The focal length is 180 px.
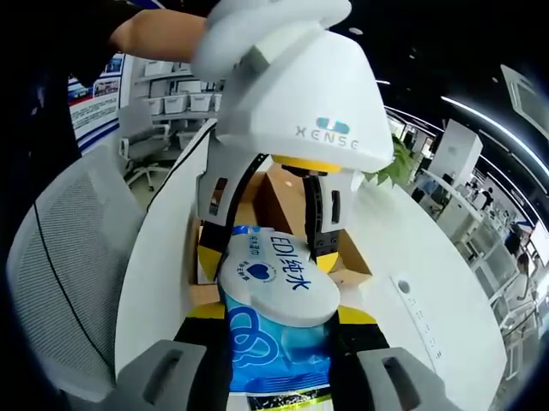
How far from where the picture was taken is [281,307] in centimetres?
8.2

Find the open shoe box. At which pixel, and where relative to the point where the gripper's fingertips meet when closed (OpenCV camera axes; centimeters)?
(273, 205), offset (-3.1, -8.6, 23.9)

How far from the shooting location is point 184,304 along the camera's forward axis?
234mm

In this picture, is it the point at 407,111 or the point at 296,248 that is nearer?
the point at 296,248

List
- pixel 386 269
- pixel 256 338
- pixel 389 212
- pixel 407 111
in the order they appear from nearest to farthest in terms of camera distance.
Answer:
1. pixel 256 338
2. pixel 386 269
3. pixel 389 212
4. pixel 407 111

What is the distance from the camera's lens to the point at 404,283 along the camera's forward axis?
1.186 ft

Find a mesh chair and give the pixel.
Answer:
(69, 265)

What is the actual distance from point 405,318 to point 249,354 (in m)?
0.384

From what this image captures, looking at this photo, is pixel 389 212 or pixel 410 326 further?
pixel 389 212

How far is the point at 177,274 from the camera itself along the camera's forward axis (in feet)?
0.885

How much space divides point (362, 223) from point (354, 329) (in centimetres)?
49.2

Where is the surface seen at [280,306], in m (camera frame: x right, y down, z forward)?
(-0.001, 0.042, 0.083)

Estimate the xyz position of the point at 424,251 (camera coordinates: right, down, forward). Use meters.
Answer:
(0.493, 0.106, 0.488)

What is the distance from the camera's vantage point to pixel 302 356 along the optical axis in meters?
0.072

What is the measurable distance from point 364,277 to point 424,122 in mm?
6616

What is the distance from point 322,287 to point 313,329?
26 mm

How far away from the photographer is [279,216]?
0.334m

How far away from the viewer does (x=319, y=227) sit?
0.137m

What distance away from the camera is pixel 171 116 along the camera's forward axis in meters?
1.599
